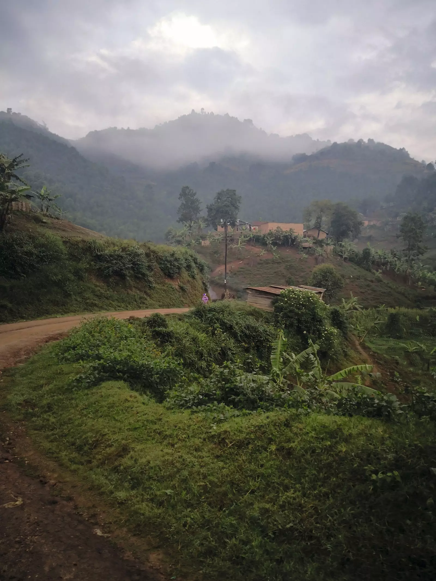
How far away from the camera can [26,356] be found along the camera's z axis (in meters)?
9.18

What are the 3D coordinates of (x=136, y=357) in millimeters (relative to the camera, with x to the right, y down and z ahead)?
(-2041, 1673, 8461)

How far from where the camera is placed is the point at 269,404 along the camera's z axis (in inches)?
262

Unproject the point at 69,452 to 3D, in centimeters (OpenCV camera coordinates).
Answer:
(-241, 264, 549)

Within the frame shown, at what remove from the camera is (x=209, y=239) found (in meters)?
63.0

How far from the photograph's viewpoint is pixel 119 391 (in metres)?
7.07

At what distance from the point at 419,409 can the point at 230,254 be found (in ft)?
178

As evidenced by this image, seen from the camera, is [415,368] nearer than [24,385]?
No

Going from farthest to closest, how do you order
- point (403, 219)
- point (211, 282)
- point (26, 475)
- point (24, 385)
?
point (403, 219), point (211, 282), point (24, 385), point (26, 475)

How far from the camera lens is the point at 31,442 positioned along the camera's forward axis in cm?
573

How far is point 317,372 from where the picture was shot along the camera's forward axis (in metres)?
8.60

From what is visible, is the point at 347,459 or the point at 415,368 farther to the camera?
the point at 415,368

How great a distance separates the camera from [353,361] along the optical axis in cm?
1867

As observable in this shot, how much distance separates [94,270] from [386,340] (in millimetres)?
21618

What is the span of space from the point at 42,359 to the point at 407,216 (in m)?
65.6

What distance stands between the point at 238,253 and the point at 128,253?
3876 cm

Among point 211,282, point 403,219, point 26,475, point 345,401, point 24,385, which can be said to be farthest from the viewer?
point 403,219

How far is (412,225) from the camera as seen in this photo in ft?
189

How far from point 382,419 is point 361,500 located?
1417 mm

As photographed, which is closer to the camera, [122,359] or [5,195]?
[122,359]

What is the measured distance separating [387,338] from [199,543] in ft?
88.1

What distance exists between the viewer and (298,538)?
158 inches

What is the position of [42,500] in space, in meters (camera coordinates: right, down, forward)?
(-2.37, 2.83, 4.56)
